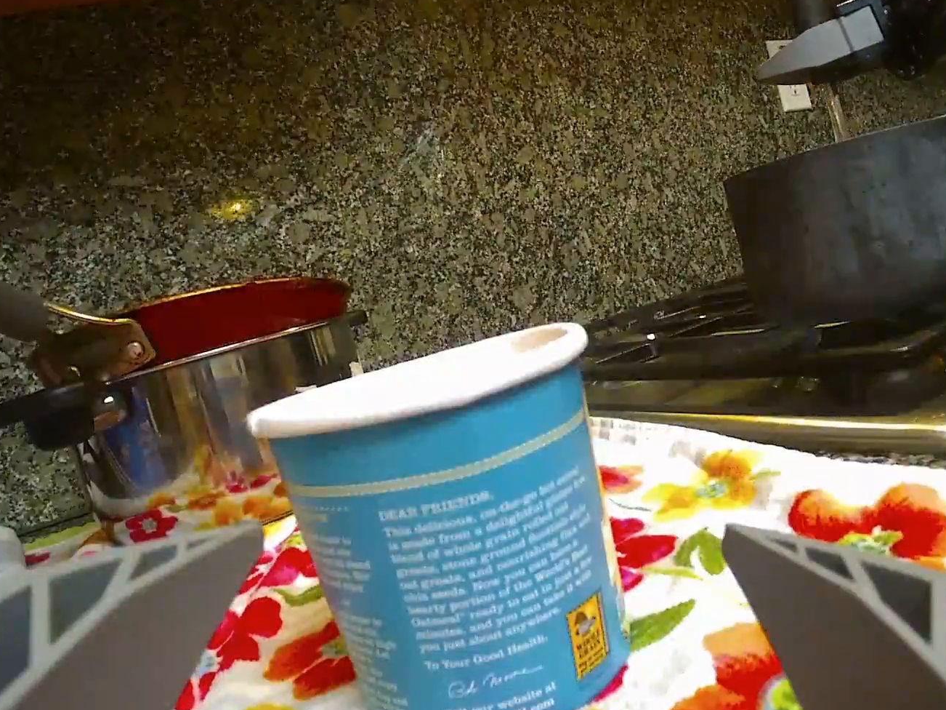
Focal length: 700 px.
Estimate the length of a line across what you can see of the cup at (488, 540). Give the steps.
True size ≈ 6.7 cm
Opposite edges: (323, 587), (603, 509)
Size in the image = √((603 - 323)² + (587 - 509)²) = 291 px
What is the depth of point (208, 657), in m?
0.230
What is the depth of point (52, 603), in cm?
7.5
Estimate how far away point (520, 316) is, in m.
0.813
